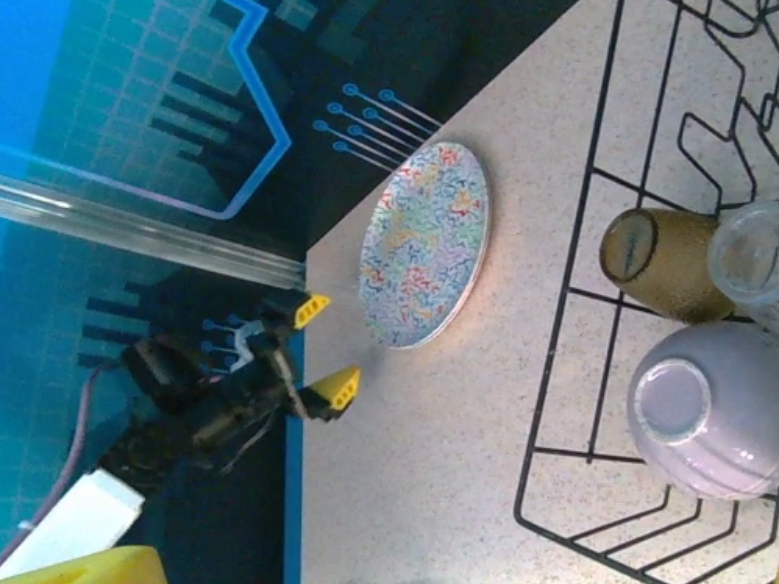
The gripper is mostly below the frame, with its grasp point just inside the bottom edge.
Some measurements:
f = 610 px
1. Determine how far the end effector tips are from the lilac bowl near <720, 406>.
286 mm
